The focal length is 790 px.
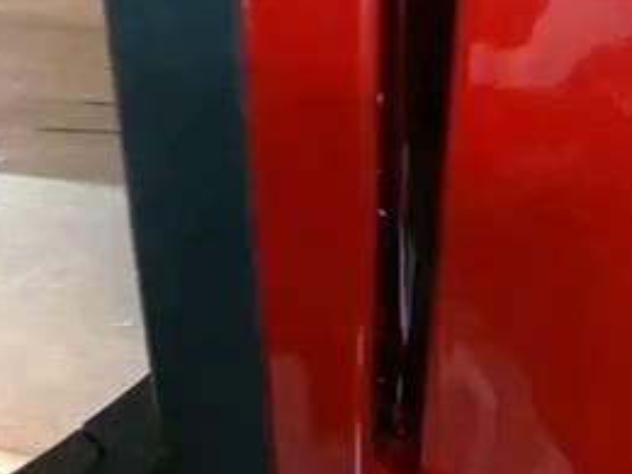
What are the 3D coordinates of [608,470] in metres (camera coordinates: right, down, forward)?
(0.026, 0.021, 0.068)

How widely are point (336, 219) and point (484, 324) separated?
17 mm

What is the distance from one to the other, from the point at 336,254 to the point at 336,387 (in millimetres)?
12

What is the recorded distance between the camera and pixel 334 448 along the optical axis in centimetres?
6.4

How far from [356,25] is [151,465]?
0.041 metres

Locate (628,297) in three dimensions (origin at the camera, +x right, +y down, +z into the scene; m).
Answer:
(0.025, 0.005, 0.061)

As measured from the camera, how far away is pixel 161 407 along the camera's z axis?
6.2 cm

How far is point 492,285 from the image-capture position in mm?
62

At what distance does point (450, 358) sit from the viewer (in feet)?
0.214

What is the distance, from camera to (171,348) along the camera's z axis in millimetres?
60

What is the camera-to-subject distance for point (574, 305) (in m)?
0.062

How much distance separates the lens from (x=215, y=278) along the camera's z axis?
5.8 centimetres

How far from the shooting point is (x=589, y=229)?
5.9 cm

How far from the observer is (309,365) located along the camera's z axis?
0.061 meters

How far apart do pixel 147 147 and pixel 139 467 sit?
2.9 cm

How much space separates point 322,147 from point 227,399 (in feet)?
0.071

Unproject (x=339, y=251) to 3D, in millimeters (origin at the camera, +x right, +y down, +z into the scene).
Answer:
(2, 1, 57)
